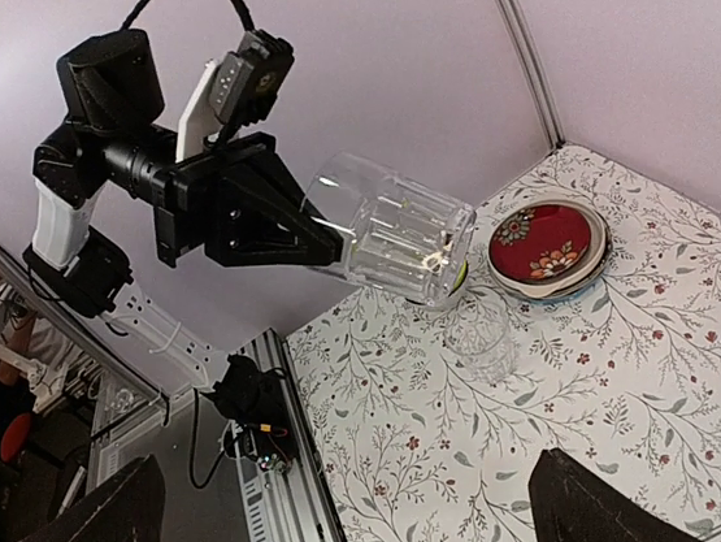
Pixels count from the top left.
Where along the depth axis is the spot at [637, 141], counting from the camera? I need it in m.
approximately 0.64 meters
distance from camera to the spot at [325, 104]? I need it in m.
approximately 0.70 meters
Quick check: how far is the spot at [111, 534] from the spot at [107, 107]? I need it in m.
approximately 0.26 meters
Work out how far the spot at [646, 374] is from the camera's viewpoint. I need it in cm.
approximately 45 centimeters
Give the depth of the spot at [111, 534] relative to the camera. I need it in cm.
approximately 7 centimeters
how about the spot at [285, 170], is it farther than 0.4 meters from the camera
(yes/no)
no
